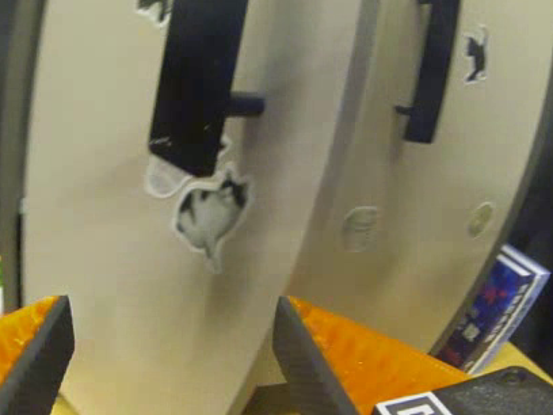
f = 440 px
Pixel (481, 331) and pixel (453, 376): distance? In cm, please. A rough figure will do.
Approximately 48 cm.
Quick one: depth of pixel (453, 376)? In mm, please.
About 102 mm from the camera.
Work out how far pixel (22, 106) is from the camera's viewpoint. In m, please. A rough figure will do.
Depth: 0.28 m.
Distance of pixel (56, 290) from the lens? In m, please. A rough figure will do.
The depth is 0.30 m.
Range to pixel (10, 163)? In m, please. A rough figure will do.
Estimated at 0.30 m.
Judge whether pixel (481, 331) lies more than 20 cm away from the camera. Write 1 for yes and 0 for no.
1
